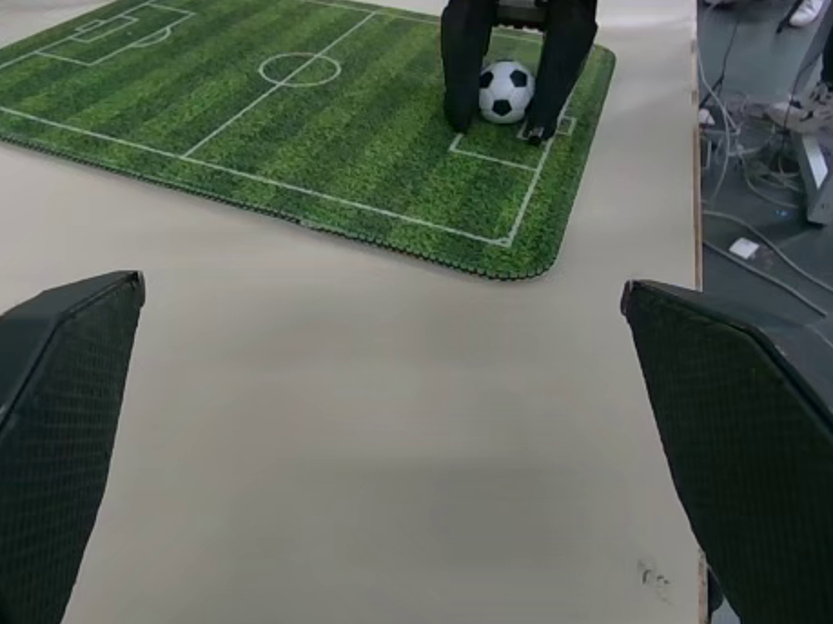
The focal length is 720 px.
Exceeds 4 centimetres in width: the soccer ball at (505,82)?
no
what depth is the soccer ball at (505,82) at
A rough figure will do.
The soccer ball at (505,82) sits 10 inches from the camera.
